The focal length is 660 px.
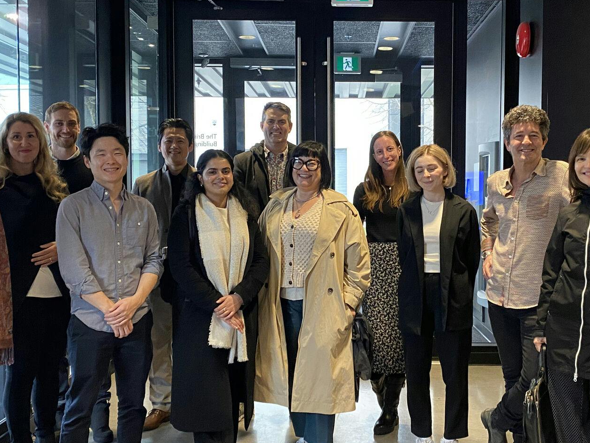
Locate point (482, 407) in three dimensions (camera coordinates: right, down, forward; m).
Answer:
(1.21, 1.20, 4.13)

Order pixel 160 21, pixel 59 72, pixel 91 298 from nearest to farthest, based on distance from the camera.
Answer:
pixel 91 298 → pixel 59 72 → pixel 160 21

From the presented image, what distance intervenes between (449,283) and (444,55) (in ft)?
9.28

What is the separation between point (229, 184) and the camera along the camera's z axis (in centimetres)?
309

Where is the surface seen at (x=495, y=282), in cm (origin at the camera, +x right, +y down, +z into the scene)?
(96, 29, 307)

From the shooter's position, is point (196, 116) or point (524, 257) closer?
point (524, 257)

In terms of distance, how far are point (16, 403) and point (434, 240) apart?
2139 mm

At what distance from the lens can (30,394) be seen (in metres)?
3.32

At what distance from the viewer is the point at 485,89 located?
18.1ft

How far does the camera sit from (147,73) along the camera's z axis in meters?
5.40

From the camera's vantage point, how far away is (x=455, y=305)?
123 inches

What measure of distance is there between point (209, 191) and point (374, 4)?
9.76 ft

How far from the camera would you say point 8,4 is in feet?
12.3

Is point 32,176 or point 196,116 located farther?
point 196,116

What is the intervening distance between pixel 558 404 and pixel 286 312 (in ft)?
4.35

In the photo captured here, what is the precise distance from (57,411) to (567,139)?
11.7 ft

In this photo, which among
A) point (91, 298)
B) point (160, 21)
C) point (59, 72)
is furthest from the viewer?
point (160, 21)

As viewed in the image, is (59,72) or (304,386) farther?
(59,72)

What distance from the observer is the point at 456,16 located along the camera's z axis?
5.33 metres

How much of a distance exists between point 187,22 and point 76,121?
2.05m

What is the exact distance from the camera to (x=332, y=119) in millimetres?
5407

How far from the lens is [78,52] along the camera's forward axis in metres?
4.76

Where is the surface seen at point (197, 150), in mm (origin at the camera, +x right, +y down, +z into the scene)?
(-800, -584, 5538)
